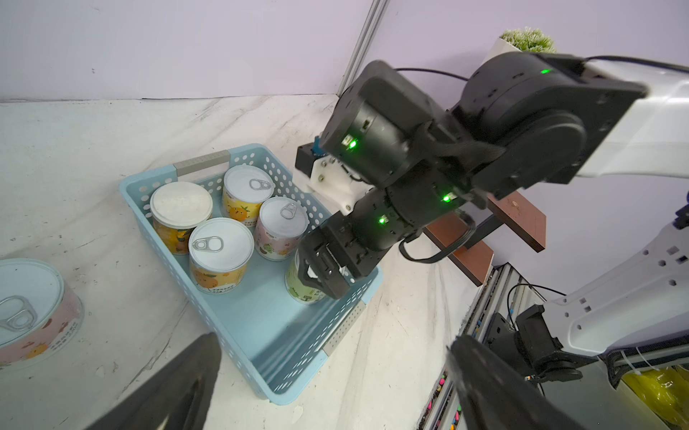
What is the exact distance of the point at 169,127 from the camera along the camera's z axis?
463 mm

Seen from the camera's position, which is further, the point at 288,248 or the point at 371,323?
the point at 371,323

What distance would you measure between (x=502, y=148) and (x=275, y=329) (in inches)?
12.64

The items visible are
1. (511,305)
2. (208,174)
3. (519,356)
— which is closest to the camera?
(208,174)

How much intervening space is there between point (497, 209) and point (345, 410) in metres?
0.429

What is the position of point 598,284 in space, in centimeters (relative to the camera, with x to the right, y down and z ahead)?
(32.9, 8.6, 30.6)

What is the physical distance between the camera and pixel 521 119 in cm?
14.2

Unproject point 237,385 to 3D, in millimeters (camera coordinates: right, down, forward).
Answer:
(-116, 188, 279)

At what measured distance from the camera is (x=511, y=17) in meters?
0.538

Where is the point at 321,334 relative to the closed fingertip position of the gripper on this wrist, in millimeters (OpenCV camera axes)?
(-23, 103, 229)

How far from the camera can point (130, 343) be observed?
0.863ft

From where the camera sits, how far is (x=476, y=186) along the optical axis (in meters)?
0.167

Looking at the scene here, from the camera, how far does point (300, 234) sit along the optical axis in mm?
364

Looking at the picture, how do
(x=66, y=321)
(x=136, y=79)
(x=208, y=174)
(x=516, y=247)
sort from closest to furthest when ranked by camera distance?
1. (x=66, y=321)
2. (x=208, y=174)
3. (x=136, y=79)
4. (x=516, y=247)

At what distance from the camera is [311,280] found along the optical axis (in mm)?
287

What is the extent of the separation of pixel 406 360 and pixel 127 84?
0.661m

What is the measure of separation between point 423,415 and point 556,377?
199 mm

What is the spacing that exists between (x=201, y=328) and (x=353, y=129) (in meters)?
0.290

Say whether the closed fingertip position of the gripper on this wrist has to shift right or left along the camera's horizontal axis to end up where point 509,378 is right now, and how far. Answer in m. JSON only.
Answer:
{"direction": "right", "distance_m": 0.051}

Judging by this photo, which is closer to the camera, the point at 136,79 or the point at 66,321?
the point at 66,321

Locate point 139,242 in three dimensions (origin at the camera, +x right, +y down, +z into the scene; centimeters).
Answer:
(-26.7, 3.8, 32.4)

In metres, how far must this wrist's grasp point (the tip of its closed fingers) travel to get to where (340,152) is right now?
0.123

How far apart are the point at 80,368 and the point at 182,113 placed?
0.429 m

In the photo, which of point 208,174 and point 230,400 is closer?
point 230,400

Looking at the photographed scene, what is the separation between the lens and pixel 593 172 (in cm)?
16.8

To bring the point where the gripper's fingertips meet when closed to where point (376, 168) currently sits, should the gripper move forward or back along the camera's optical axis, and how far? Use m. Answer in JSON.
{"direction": "forward", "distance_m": 0.085}

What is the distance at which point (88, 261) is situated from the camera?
289 millimetres
